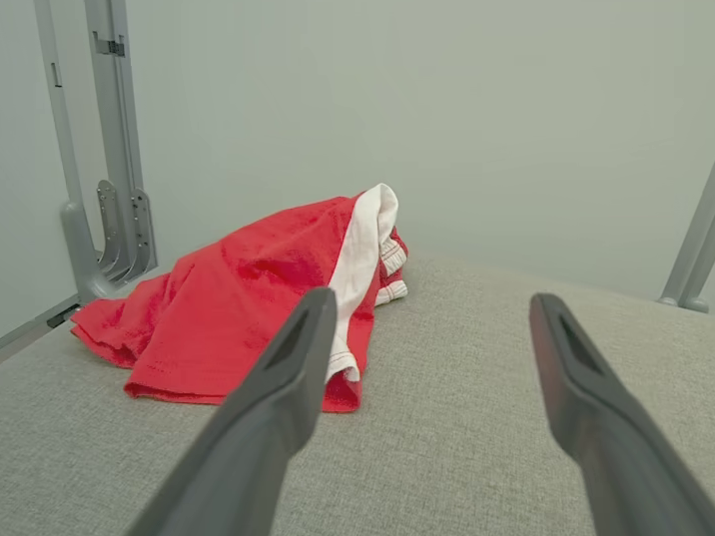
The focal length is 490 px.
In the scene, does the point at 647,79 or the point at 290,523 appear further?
the point at 647,79

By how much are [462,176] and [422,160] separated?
0.223ft

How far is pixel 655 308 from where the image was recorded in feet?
1.45

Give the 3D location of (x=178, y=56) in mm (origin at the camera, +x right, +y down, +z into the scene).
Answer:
(-284, -341, 821)

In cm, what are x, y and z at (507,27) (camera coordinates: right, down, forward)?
(20.8, -33.4, 65.4)

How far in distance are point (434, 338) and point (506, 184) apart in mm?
459

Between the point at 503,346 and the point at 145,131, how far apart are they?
78.2 cm

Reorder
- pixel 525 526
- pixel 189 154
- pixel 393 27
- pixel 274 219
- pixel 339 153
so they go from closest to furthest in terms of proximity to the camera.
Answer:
pixel 525 526, pixel 274 219, pixel 393 27, pixel 339 153, pixel 189 154

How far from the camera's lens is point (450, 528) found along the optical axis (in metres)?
0.23

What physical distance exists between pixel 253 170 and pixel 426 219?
312 mm

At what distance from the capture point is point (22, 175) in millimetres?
766

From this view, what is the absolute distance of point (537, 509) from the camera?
0.23 metres

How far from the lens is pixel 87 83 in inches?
32.97

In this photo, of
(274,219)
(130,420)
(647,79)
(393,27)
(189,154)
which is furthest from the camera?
(189,154)

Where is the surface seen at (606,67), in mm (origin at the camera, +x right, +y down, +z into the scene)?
(342, -278, 634)

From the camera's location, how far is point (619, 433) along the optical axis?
6.5 cm

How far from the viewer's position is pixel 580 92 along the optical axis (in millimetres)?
657

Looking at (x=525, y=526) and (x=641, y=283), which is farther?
(x=641, y=283)

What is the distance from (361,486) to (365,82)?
636mm

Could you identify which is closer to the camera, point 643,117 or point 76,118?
point 643,117

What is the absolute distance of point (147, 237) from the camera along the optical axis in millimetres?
989

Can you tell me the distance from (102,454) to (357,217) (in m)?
0.23

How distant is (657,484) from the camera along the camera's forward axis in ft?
0.19
